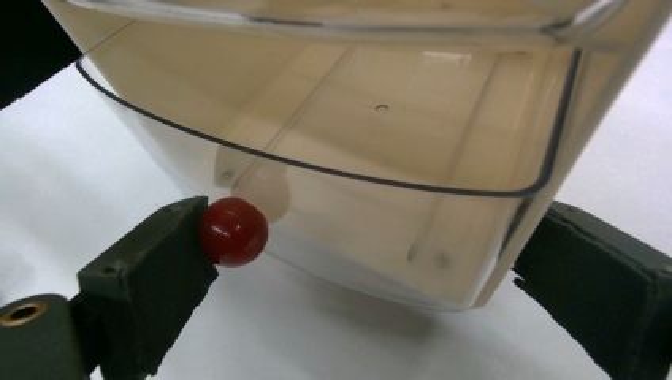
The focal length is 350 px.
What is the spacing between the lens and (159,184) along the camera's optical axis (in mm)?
179

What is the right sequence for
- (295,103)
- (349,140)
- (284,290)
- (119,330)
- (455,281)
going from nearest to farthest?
(119,330) → (455,281) → (284,290) → (349,140) → (295,103)

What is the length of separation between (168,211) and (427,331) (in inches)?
3.58

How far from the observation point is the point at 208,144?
0.517 feet

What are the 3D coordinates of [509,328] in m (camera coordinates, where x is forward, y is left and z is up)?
(0.114, -0.058, -0.046)

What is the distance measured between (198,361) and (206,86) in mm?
113

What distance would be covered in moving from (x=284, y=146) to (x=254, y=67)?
0.159 feet

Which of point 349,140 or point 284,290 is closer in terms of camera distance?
point 284,290

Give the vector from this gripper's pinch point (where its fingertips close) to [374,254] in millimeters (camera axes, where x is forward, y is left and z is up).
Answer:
(8, -5, -16)

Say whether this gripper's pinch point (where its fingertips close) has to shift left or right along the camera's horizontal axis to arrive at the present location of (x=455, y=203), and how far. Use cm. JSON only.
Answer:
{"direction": "right", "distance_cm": 3.5}

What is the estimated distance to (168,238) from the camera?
70 millimetres

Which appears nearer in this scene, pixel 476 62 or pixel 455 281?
pixel 455 281

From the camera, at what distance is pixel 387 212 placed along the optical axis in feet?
0.42

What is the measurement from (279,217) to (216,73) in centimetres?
7.6

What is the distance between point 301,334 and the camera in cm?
12.4

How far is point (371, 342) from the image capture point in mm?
118

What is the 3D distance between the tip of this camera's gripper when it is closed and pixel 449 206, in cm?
3.5

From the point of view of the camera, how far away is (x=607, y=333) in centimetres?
6.1

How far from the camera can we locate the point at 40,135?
0.723 feet

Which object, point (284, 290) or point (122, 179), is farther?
point (122, 179)

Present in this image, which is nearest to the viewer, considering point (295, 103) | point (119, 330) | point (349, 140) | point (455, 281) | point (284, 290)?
point (119, 330)

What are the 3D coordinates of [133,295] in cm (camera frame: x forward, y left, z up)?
(6.0, 3.5, -1.9)

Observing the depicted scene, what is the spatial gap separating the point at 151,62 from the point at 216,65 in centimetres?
3.3

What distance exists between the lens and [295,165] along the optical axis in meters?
0.15

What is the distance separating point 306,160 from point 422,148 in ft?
0.17

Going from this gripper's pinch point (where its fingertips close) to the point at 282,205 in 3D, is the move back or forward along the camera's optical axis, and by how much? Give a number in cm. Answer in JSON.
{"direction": "forward", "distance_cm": 2.5}

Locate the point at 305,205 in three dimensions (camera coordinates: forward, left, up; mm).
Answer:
(136, 12, -6)
